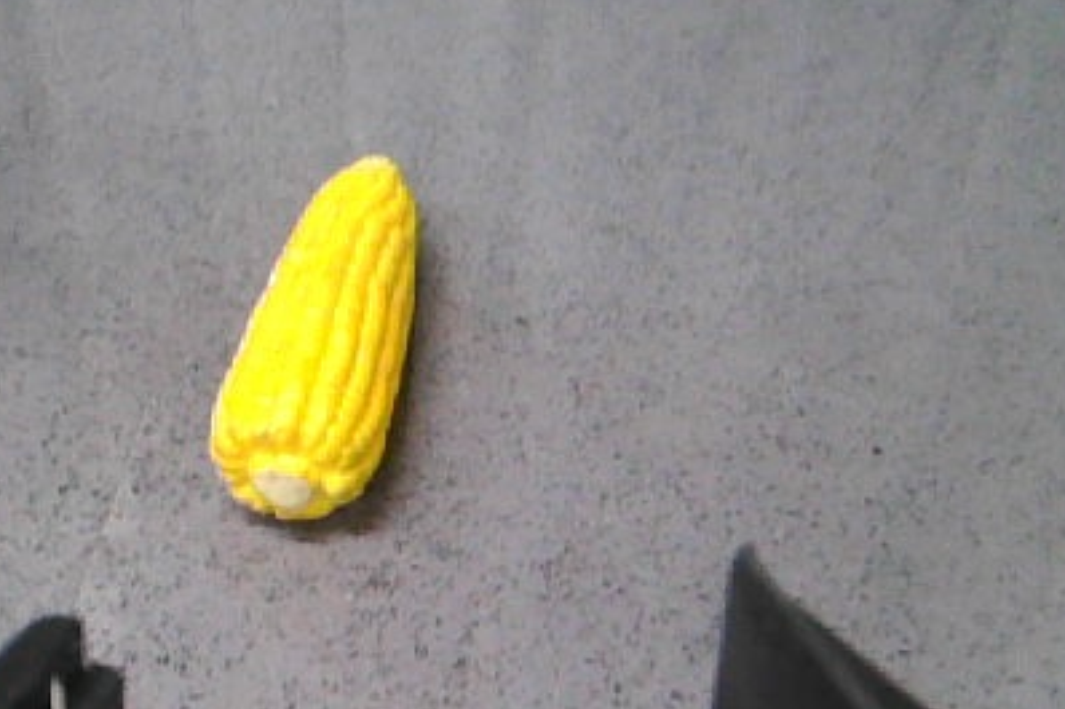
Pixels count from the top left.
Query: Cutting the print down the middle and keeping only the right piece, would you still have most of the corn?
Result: no
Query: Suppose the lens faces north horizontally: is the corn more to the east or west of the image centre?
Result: west
